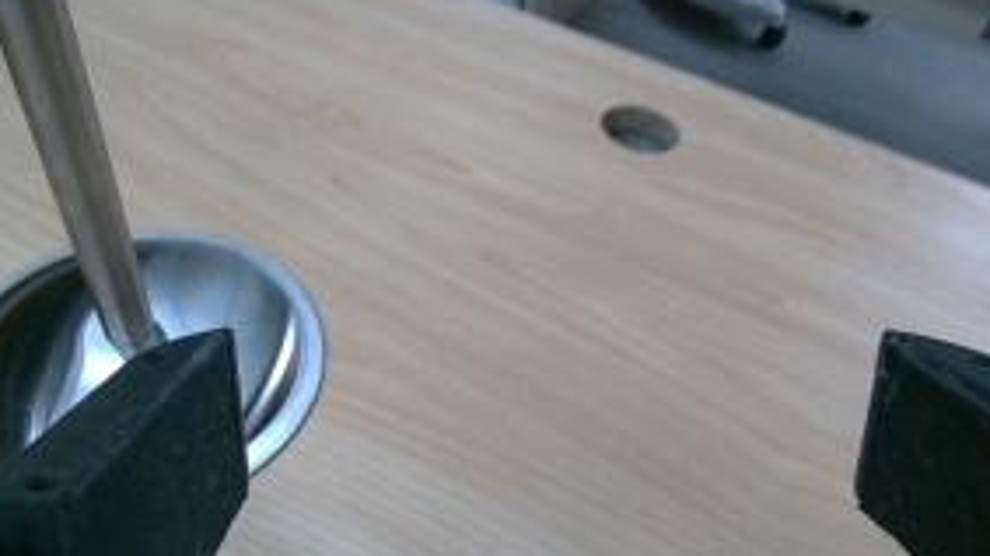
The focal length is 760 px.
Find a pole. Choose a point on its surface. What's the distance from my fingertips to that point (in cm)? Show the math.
Where the fingertips would meet: at (545, 361), depth ≈ 11.2 cm
Pole: at (50, 92), depth ≈ 21.2 cm
Forward = object depth − fingertip depth = 21.2 − 11.2 = 10.0 cm
Right of the fingertips ≈ -13.0 cm
Down from the fingertips ≈ -7.0 cm
Total distance = √(forward² + right² + down²) = √(10.0² + (-13.0)² + (-7.0)²) = 17.8 cm
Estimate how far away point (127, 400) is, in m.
0.077
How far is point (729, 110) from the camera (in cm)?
49.6
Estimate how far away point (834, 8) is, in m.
2.047
